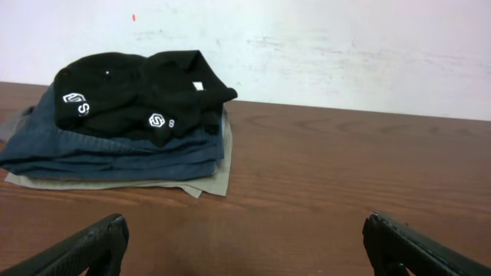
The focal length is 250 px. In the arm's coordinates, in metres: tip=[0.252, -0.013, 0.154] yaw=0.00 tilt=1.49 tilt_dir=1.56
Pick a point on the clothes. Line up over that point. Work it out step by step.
Clothes: pixel (139, 92)
Spot straight below the gripper: below the image
Gap right in the image ≈ -0.133 m
Gap up in the image ≈ 0.236 m
Image right, in the arm's axes = (cos(yaw), sin(yaw)) = (cos(0.00), sin(0.00)) = (1.000, 0.000)
Image up, in the arm's axes = (-sin(yaw), cos(yaw)) = (0.000, 1.000)
Move = gap right * image right + gap up * image up = -0.133 * (1.000, 0.000) + 0.236 * (0.000, 1.000) = (-0.133, 0.236) m
Target = tip + move = (0.252, -0.013) + (-0.133, 0.236) = (0.119, 0.223) m
Length of the move = sqrt((-0.133)^2 + 0.236^2) = 0.271 m
Already lined up (within 0.02 m)? 0.271 >= 0.02, so no
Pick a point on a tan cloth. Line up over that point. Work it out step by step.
Tan cloth: pixel (208, 180)
Spot straight below the gripper: below the image
Gap right in the image ≈ -0.035 m
Gap up in the image ≈ 0.198 m
Image right, in the arm's axes = (cos(yaw), sin(yaw)) = (cos(0.00), sin(0.00)) = (1.000, 0.000)
Image up, in the arm's axes = (-sin(yaw), cos(yaw)) = (0.000, 1.000)
Move = gap right * image right + gap up * image up = -0.035 * (1.000, 0.000) + 0.198 * (0.000, 1.000) = (-0.035, 0.198) m
Target = tip + move = (0.252, -0.013) + (-0.035, 0.198) = (0.217, 0.185) m
Length of the move = sqrt((-0.035)^2 + 0.198^2) = 0.201 m
Already lined up (within 0.02 m)? 0.201 >= 0.02, so no
